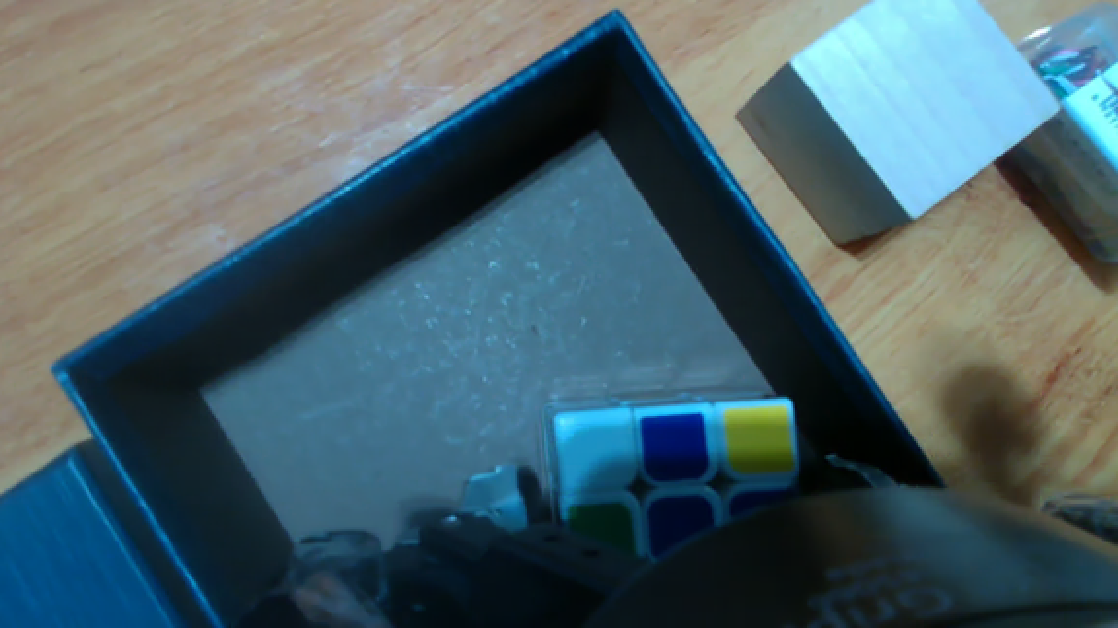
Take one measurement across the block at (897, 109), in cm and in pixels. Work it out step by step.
Actual size ≈ 4.9 cm
Edge pixels: (836, 28), (956, 188)
Apparent size = sqrt((956 - 836)^2 + (188 - 28)^2) = 200 px
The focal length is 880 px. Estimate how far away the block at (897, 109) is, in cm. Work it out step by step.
Depth = focal length * actual size / apparent size = 880 * 4.9 / 200 = 21.6 cm
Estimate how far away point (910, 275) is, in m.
0.26
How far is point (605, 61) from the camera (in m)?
0.21
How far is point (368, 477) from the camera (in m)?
0.26
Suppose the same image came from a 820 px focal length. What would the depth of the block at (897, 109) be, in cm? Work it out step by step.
Depth = focal length * actual size / apparent size = 820 * 4.9 / 200 = 20.1 cm
